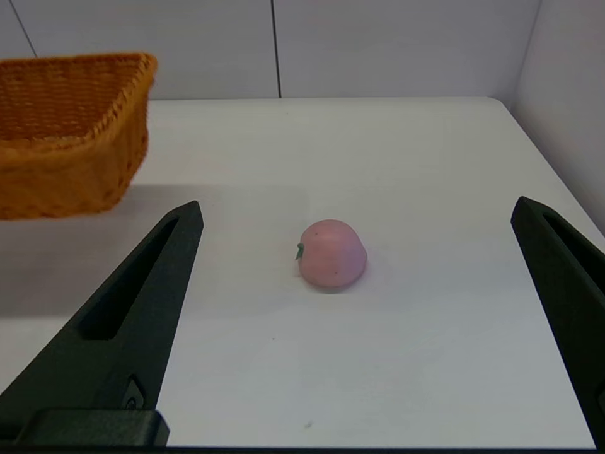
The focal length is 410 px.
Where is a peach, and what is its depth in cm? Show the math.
Pixel: (330, 254)
Opposite edges: (331, 219), (331, 291)
Size in the image = 291 - 219 = 72 px
True size: about 6.4 cm
Depth = focal length * true size / size in the image = 410 * 6.4 / 72 = 36.4 cm
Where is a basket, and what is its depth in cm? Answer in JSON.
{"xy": [28, 139], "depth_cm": 45.1}
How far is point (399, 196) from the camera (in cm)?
47.5
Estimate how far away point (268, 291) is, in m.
0.369
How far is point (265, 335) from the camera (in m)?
0.331
